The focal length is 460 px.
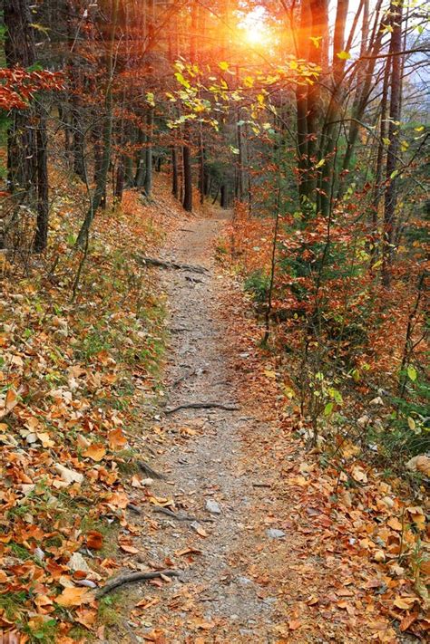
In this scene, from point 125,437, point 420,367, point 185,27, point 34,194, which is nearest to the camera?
point 125,437

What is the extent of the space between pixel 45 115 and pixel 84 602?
7.65m

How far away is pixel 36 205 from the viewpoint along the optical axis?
801cm

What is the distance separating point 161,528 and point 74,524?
932 millimetres

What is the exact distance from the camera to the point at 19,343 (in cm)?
570

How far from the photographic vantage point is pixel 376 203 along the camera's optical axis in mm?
9844

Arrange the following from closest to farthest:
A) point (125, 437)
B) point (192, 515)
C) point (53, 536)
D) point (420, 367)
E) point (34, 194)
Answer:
point (53, 536) → point (192, 515) → point (125, 437) → point (420, 367) → point (34, 194)

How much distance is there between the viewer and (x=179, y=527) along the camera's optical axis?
4504mm

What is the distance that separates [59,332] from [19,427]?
234cm

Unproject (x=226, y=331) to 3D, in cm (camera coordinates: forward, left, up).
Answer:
(1024, -26, -22)

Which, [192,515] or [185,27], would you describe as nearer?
[192,515]

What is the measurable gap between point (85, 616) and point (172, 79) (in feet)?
76.5

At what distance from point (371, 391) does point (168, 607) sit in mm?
5963

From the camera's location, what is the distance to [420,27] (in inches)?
163

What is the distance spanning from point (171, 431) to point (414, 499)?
10.4 feet

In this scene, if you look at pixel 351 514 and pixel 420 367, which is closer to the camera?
pixel 351 514

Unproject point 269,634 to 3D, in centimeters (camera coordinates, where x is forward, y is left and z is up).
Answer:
(346, -42, -238)

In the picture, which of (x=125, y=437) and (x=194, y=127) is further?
(x=194, y=127)

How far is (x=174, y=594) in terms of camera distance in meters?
3.69

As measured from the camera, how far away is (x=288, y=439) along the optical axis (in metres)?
6.29

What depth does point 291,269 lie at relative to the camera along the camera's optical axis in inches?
401

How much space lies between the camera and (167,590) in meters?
3.71

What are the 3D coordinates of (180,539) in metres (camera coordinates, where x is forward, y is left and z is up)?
(4.36, 0.33, -2.08)
